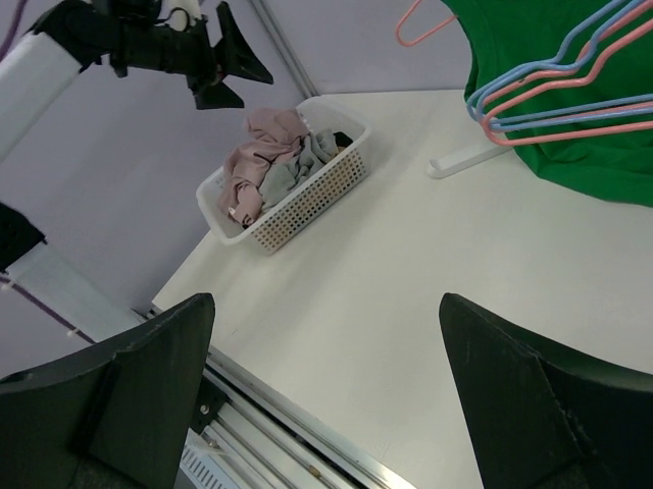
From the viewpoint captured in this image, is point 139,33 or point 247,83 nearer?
point 139,33

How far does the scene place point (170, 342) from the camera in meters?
0.11

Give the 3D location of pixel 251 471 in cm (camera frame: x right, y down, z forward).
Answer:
(-10.8, 30.3, 53.9)

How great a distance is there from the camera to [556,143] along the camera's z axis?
1.932 ft

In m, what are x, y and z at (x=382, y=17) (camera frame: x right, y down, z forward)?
(0.105, -0.471, 0.807)

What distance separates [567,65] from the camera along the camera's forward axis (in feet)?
1.59

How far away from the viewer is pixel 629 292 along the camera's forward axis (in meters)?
0.46

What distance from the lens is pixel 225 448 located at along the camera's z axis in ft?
1.89

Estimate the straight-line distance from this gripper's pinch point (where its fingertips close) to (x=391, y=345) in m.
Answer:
0.43

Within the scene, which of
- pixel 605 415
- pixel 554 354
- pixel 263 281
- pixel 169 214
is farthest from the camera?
pixel 169 214

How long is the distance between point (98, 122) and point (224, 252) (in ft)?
1.15

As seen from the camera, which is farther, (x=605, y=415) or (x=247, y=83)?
(x=247, y=83)

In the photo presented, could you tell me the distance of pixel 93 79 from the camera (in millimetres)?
740

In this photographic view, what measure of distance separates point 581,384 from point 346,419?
49.9 cm

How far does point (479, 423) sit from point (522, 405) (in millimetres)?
30

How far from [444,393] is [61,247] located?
0.74 m

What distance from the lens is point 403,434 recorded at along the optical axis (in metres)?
0.48

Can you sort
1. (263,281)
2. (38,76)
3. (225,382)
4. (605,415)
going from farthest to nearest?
(263,281) > (225,382) > (38,76) > (605,415)

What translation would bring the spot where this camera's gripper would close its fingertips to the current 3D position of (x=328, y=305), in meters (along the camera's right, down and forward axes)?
(-0.002, 0.072, 0.502)

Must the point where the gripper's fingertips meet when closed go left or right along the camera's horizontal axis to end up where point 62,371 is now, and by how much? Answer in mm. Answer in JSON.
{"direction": "left", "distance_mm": 51}

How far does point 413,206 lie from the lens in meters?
0.70

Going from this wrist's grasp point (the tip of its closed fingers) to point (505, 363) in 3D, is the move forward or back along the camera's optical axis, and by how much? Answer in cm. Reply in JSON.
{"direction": "back", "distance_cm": 5.4}

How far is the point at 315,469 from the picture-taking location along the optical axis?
50.3 cm

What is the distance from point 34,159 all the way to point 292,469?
26.80 inches

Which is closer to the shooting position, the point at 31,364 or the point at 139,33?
the point at 139,33

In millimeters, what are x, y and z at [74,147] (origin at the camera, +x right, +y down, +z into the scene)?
(-482, -192, 745)

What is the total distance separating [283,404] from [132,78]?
2.250ft
